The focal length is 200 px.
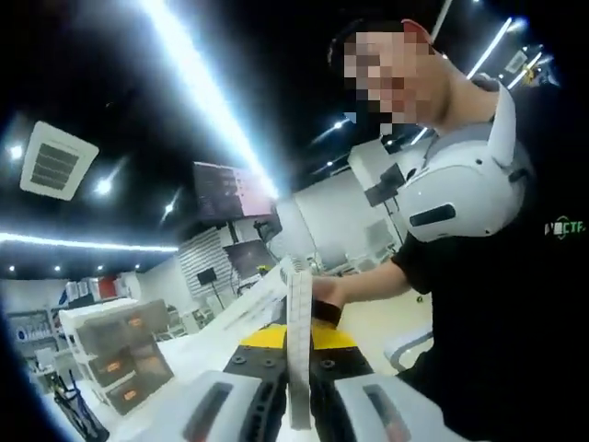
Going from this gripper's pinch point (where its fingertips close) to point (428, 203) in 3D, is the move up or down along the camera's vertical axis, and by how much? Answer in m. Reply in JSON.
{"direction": "up", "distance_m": 0.078}

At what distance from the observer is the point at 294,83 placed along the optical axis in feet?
6.33

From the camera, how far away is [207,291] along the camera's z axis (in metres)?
4.62

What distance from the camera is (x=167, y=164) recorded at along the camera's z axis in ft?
7.29

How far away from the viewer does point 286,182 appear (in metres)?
4.55

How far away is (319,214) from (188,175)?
3.23 m

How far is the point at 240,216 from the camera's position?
108.2 cm

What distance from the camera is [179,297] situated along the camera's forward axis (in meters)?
4.55

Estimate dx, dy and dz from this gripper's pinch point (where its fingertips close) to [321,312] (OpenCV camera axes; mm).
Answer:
(39, 76, 167)

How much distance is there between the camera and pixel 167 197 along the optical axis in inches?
113.47

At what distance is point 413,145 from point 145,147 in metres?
5.51

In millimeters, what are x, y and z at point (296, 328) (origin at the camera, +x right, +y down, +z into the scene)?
(-1, 43, 80)

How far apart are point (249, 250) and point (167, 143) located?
201.9 cm

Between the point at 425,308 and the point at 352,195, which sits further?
the point at 352,195

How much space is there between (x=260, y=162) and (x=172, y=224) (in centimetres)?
247.0

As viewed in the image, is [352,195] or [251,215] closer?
[251,215]

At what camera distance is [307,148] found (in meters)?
3.54

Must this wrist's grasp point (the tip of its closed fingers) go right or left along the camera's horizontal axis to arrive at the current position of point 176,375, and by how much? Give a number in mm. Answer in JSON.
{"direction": "left", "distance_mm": 329}

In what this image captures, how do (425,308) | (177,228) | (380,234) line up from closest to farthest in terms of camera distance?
(425,308)
(380,234)
(177,228)

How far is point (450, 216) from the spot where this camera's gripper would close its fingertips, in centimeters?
14.3

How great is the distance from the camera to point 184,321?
3.17 m

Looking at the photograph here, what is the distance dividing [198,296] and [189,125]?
4.33 m

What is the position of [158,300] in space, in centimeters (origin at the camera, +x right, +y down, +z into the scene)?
(-31.0, 14.9, 33.0)

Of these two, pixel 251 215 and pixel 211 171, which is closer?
pixel 211 171

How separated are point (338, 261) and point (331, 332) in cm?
461.3

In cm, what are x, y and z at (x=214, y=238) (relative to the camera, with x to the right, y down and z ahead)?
(-226.8, 12.9, 493.0)

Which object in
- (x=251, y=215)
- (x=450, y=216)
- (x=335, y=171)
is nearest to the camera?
(x=450, y=216)
